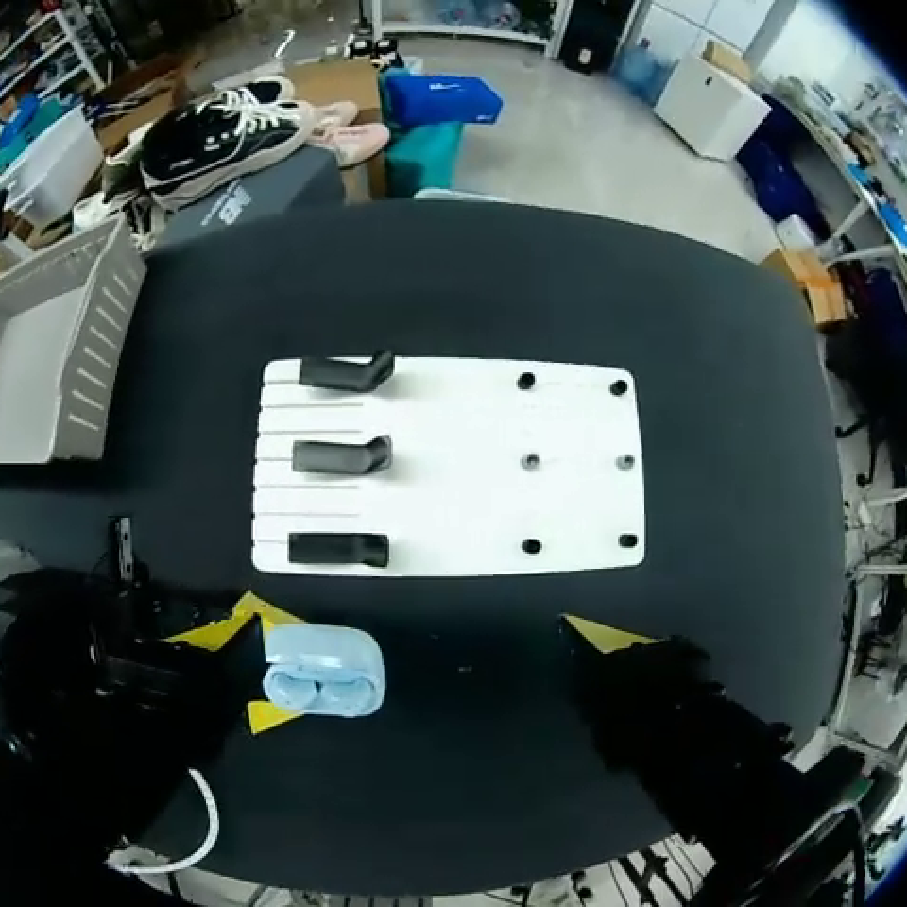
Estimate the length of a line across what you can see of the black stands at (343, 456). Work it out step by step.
True size ≈ 6.6 cm
Opposite edges: (293, 460), (392, 454)
Apparent size = √((392 − 293)² + (460 − 454)²) = 99 px
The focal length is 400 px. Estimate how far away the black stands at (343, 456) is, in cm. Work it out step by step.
Depth = focal length × true size / apparent size = 400 × 6.6 / 99 = 26.7 cm
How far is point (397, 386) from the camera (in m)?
0.29
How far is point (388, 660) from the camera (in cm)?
27.1
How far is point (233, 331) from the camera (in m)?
0.31
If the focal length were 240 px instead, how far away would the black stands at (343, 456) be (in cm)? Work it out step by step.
Depth = focal length × true size / apparent size = 240 × 6.6 / 99 = 16.0 cm
